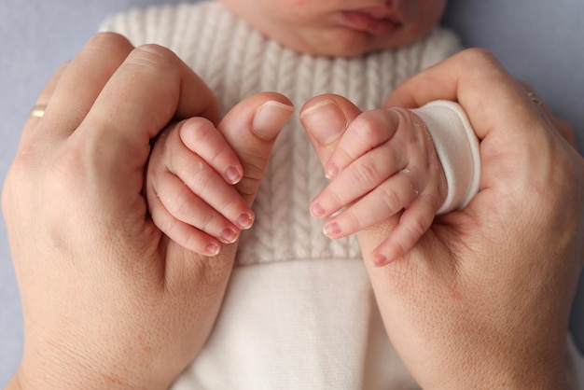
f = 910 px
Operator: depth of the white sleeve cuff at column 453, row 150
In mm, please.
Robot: About 351mm.
